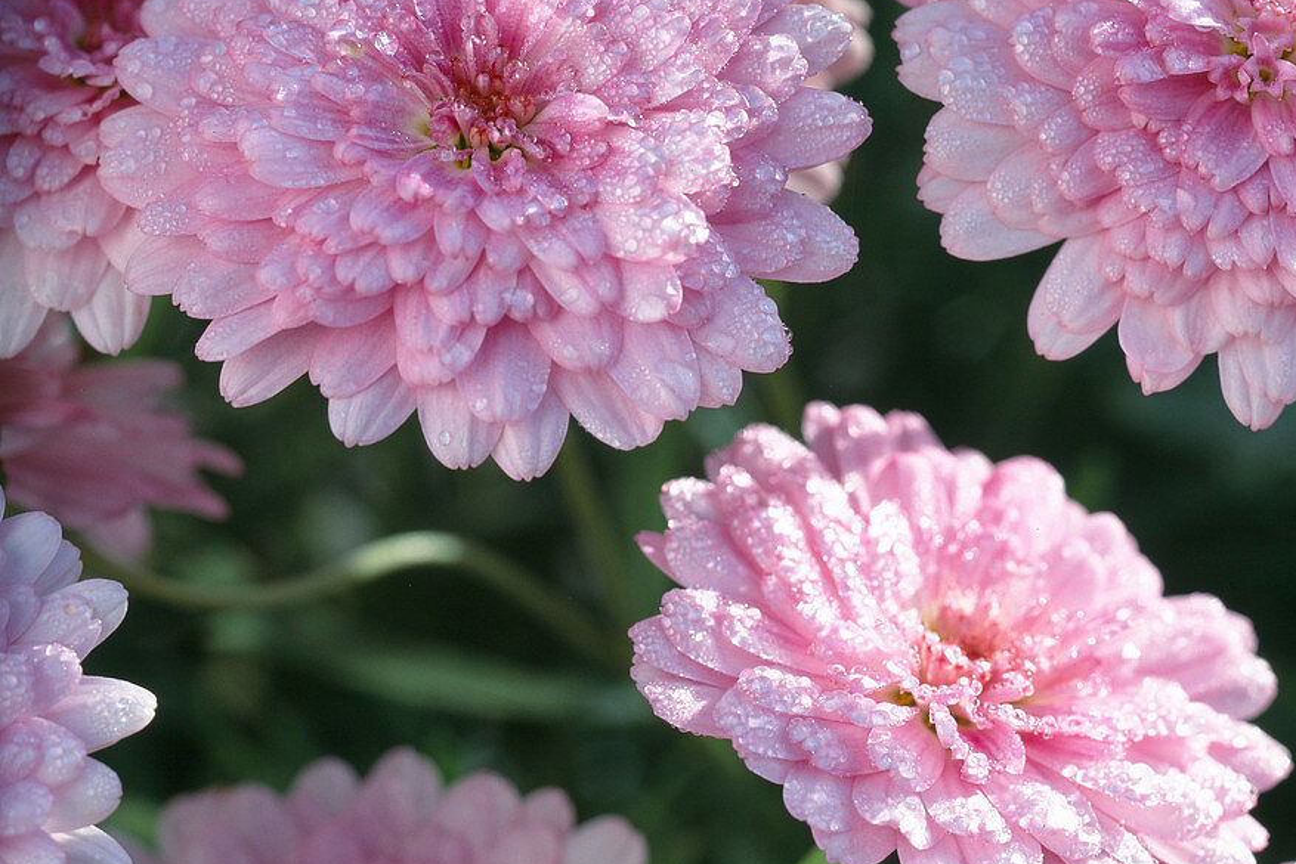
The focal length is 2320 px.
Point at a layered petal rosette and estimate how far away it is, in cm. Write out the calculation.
Pixel: (486, 146)
Endpoints: (102, 167), (863, 127)
Span in pixels = sqrt((863 - 102)**2 + (167 - 127)**2) = 762 px
Actual span ~ 4.8 cm
Distance from the camera = focal length * actual span / span in pixels = 2320 * 4.8 / 762 = 14.6 cm
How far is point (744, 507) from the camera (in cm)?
15.0
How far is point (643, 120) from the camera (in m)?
0.147
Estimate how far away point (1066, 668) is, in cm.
15.4
